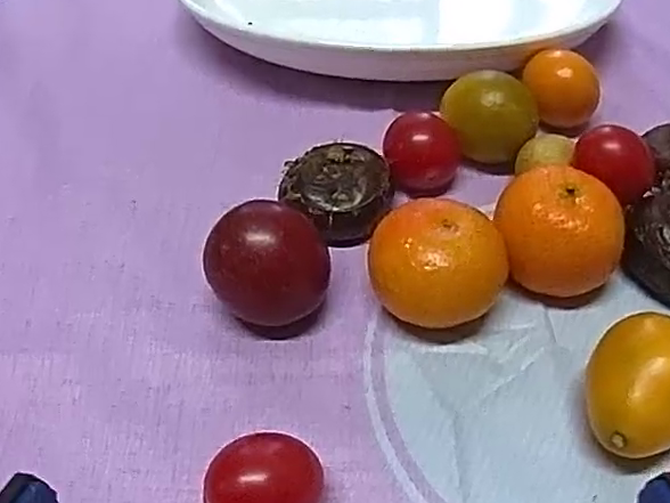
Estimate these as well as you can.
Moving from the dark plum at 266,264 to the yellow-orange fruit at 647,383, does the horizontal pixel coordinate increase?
Yes
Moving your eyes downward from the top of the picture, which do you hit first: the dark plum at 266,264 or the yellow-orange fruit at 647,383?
The dark plum
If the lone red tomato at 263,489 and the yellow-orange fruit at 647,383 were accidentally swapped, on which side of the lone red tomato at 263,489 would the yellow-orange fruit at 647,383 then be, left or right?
Left
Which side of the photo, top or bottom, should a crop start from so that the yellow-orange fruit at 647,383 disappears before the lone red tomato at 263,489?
Top
